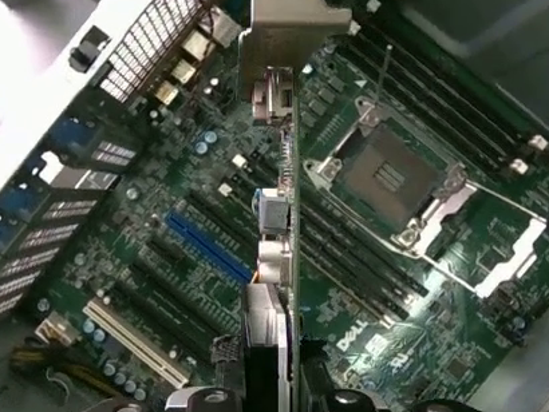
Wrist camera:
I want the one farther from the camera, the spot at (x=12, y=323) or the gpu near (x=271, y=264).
I think the spot at (x=12, y=323).
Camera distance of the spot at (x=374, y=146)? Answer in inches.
The depth is 14.3 inches.
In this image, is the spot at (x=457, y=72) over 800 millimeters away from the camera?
No.
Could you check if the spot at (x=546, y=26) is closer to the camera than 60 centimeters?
Yes.
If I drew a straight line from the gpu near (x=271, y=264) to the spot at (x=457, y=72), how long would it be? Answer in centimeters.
I'd say 26.8 centimeters.
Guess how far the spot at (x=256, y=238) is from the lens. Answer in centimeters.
36.2 centimeters or so.
